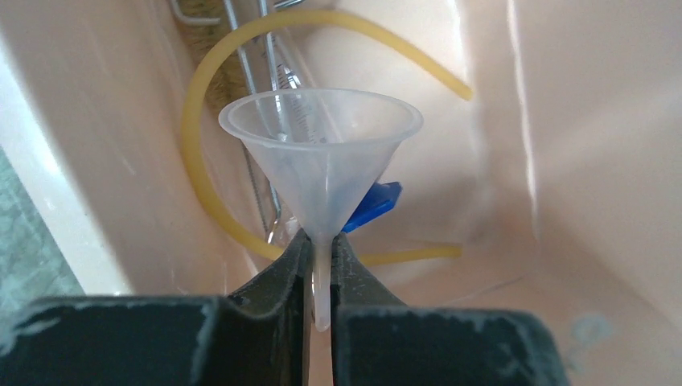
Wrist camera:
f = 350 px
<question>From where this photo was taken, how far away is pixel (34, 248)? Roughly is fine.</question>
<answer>Roughly 207 millimetres.</answer>
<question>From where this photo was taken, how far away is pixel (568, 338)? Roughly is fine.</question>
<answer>Roughly 182 millimetres.</answer>
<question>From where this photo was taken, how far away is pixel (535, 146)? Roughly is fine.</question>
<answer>Roughly 206 millimetres.</answer>
